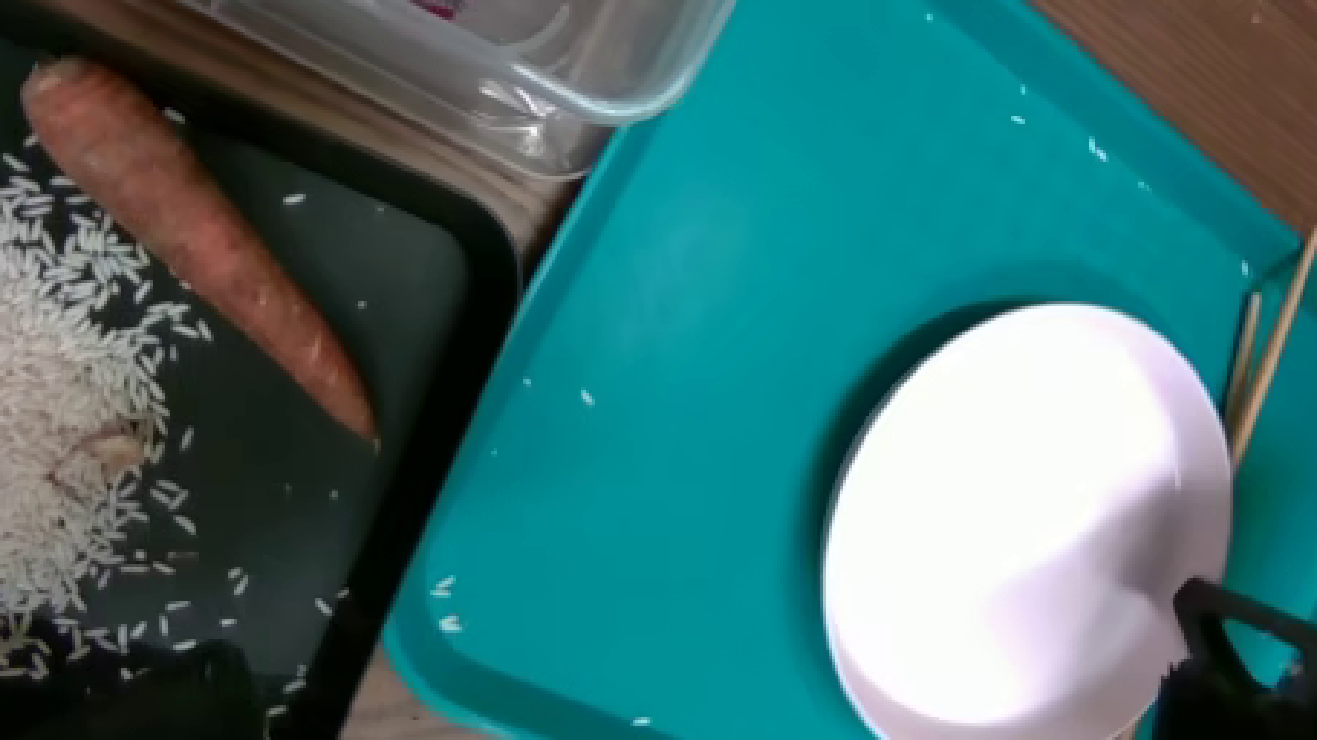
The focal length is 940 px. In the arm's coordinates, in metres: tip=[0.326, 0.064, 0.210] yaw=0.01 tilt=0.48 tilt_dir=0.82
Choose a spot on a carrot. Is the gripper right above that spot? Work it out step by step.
Carrot: at (114, 143)
Going straight down, the gripper lands at: (481, 394)
Error right in the picture: about -0.091 m
Error up in the picture: about 0.070 m
Picture right, in the arm's axes = (cos(yaw), sin(yaw)) = (cos(0.01), sin(0.01)) = (1.000, 0.010)
Picture up, in the arm's axes = (-sin(yaw), cos(yaw)) = (-0.010, 1.000)
Move = error right * picture right + error up * picture up = -0.091 * (1.000, 0.010) + 0.070 * (-0.010, 1.000) = (-0.092, 0.069) m
Goal = tip + move = (0.326, 0.064) + (-0.092, 0.069) = (0.234, 0.133) m
Distance to move = sqrt((-0.092)^2 + 0.069^2) = 0.115 m
Lined up (within 0.02 m)? 0.115 >= 0.02, so no
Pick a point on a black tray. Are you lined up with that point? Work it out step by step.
Black tray: at (391, 241)
Going straight down, the gripper lands at: (481, 394)
Error right in the picture: about -0.026 m
Error up in the picture: about 0.046 m
Picture right, in the arm's axes = (cos(yaw), sin(yaw)) = (cos(0.01), sin(0.01)) = (1.000, 0.010)
Picture up, in the arm's axes = (-sin(yaw), cos(yaw)) = (-0.010, 1.000)
Move = error right * picture right + error up * picture up = -0.026 * (1.000, 0.010) + 0.046 * (-0.010, 1.000) = (-0.026, 0.046) m
Goal = tip + move = (0.326, 0.064) + (-0.026, 0.046) = (0.300, 0.110) m
Distance to move = sqrt((-0.026)^2 + 0.046^2) = 0.053 m
Lined up (within 0.02 m)? 0.053 >= 0.02, so no
